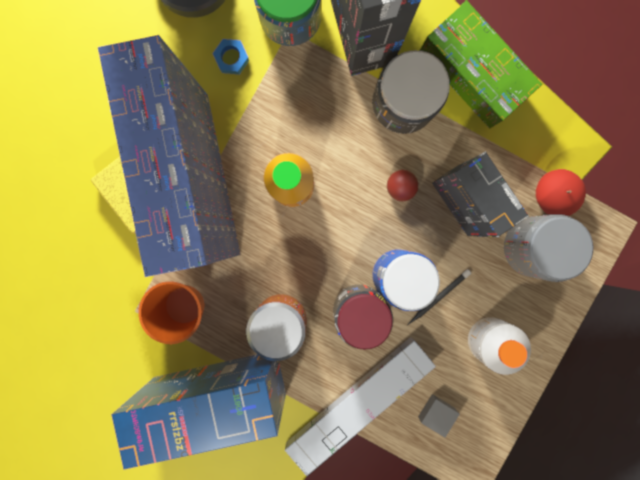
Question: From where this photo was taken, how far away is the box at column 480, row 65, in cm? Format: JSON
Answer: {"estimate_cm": 90.7}

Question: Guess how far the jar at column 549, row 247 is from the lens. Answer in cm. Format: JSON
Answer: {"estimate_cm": 86.2}

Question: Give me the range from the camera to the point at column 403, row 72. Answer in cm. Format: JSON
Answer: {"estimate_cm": 86.1}

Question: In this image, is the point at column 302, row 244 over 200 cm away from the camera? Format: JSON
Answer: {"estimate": false}

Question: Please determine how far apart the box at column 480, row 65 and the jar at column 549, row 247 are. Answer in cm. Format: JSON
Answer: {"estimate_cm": 22.9}

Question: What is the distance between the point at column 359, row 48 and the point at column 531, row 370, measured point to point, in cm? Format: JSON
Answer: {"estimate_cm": 46.2}

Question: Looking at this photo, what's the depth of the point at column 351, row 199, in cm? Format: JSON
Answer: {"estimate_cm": 98.3}

